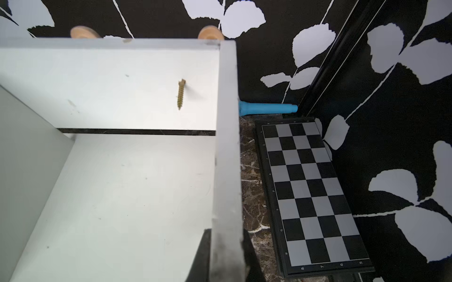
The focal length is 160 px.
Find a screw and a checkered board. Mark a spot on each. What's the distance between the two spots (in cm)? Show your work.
Screw: at (181, 94), depth ≈ 12.9 cm
Checkered board: at (310, 190), depth ≈ 37.6 cm
Offset in the image plane ≈ 27.9 cm
Depth offset = 37.6 - 12.9 = 24.7 cm
Distance = √(offset in the image plane² + depth offset²) = √(27.9² + 24.7²) = 37.3 cm
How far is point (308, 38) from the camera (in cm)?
35.5
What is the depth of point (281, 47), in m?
0.37
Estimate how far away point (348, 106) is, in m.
0.38
